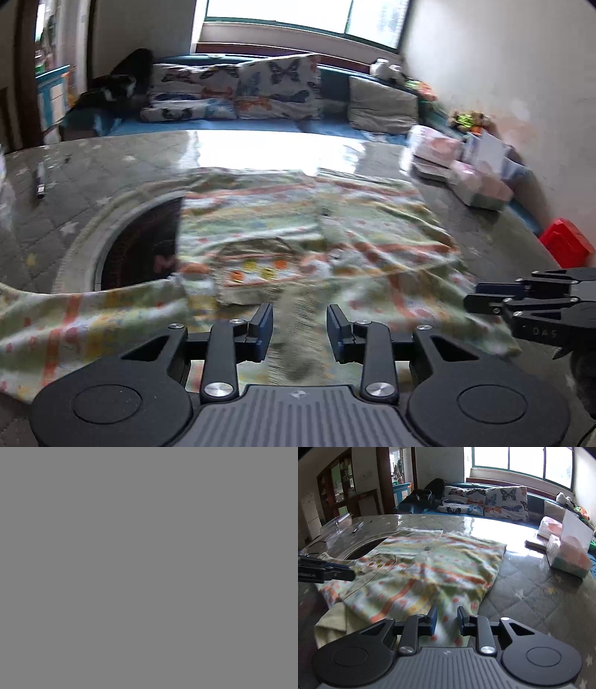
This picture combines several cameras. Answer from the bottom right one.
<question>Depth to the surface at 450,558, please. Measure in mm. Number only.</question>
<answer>288</answer>
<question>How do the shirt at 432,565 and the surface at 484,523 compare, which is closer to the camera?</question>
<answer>shirt at 432,565</answer>
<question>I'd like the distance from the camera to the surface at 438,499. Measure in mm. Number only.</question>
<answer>1741</answer>
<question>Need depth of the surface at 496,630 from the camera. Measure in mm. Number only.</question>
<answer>84</answer>
